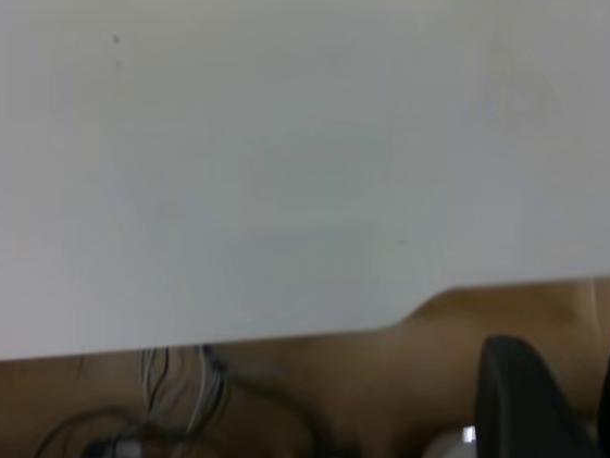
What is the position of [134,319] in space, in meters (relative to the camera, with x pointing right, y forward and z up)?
(-0.126, 0.495, -0.067)

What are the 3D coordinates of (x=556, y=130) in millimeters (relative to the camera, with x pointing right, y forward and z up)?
(186, 495, 73)

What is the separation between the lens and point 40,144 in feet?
1.699

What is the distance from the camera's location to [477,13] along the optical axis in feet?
1.670

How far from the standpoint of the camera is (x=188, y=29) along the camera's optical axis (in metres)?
0.522

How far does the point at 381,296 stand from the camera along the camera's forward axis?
486 mm

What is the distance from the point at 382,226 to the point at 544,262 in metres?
0.119

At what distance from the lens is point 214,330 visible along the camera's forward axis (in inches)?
19.31

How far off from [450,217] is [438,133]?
6.4 cm

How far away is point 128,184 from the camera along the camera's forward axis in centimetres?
51.0

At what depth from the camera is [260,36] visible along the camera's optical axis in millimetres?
518

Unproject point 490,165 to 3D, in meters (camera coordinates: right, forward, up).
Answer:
(0.138, 0.494, 0.047)

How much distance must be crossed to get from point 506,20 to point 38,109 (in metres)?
0.364

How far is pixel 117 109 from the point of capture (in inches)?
20.38

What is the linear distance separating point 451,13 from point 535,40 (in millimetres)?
66

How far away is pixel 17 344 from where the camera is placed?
0.498m

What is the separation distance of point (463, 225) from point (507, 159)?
0.060 m

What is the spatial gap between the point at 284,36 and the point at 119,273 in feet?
0.723
